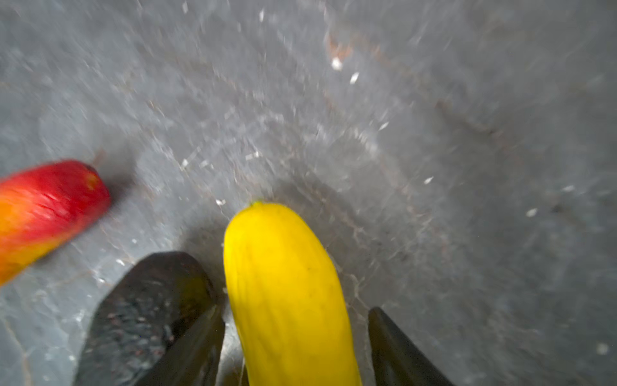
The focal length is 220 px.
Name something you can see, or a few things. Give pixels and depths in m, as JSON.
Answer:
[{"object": "long yellow fruit", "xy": [287, 284], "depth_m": 0.085}]

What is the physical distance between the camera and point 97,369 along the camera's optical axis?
8.6cm

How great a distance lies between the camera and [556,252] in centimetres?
11.7

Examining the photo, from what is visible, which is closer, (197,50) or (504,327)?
(504,327)

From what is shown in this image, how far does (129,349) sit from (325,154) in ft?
0.405

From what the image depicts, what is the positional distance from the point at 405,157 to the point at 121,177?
0.176 metres

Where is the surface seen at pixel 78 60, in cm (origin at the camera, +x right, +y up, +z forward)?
(-15.2, 8.4, 14.8)

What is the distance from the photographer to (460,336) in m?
0.116

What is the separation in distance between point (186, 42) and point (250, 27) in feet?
0.141

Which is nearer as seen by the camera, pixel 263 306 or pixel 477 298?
pixel 263 306

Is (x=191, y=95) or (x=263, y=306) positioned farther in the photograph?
(x=191, y=95)

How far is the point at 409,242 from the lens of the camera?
12.2cm

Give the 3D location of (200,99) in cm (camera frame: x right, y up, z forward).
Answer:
(-6.3, 5.5, 13.9)

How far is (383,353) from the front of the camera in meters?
0.073

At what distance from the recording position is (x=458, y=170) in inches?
4.89

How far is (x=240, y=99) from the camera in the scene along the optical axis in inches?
5.38

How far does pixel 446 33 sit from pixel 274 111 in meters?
0.114

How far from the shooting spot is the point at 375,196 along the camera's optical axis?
0.126 meters
